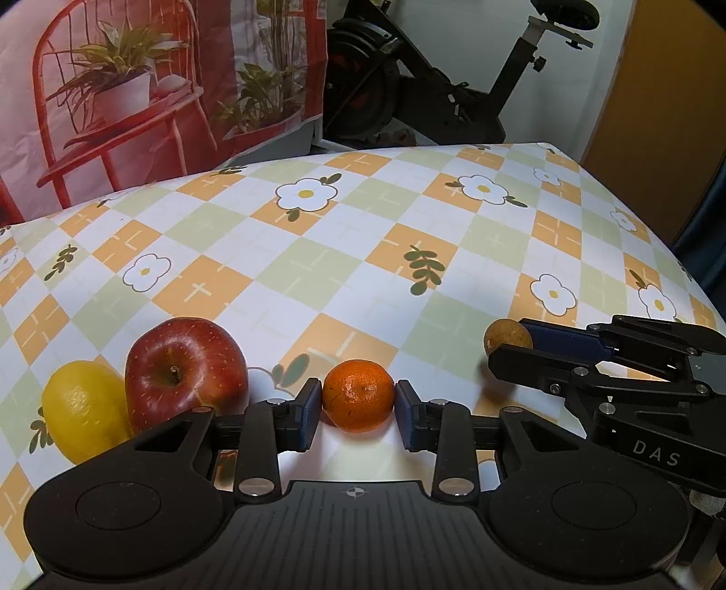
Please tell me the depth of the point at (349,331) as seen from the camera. approximately 8.3in
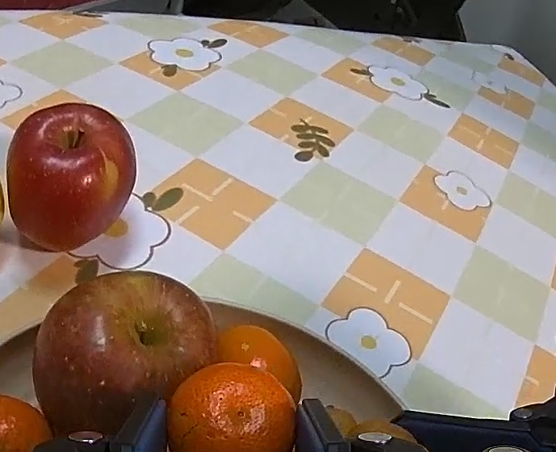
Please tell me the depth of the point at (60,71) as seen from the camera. approximately 15.6in
